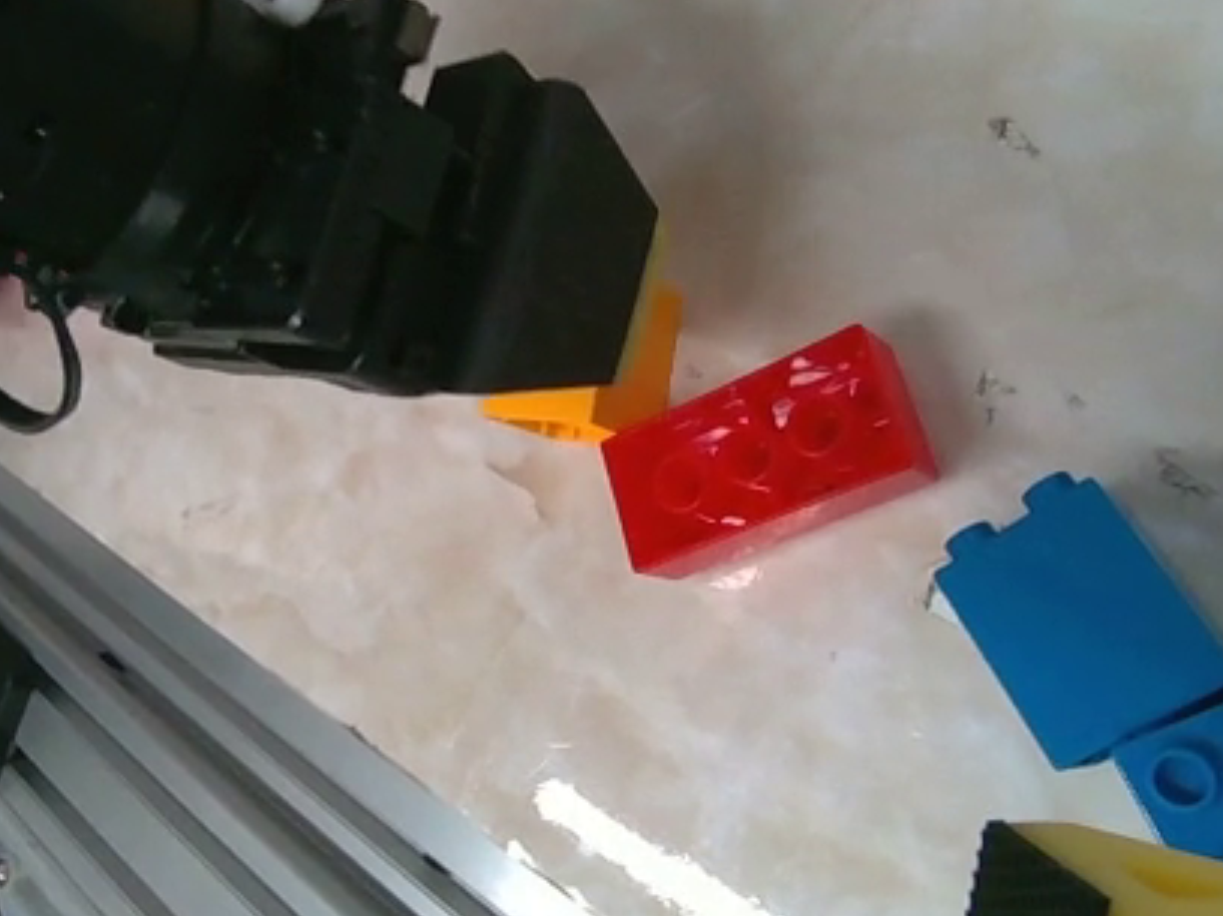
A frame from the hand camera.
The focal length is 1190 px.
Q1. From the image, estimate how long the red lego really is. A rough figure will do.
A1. Around 7 cm long.

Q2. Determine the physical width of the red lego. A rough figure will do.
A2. Around 3 cm, I'd say.

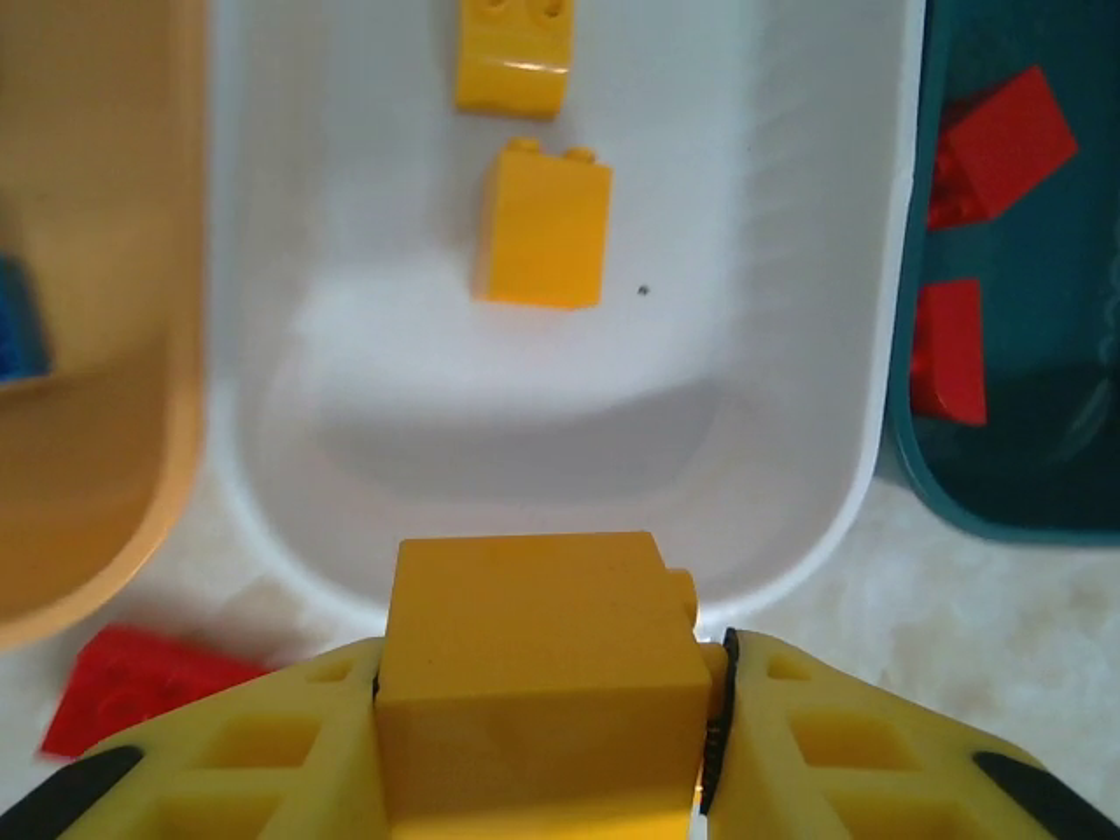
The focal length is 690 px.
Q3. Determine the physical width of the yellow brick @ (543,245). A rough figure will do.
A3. Around 3 cm, I'd say.

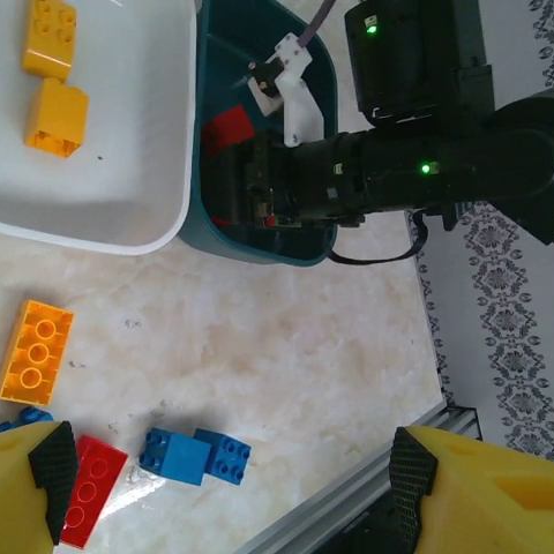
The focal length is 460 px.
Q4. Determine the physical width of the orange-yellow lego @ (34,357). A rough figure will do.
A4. Around 3 cm, I'd say.

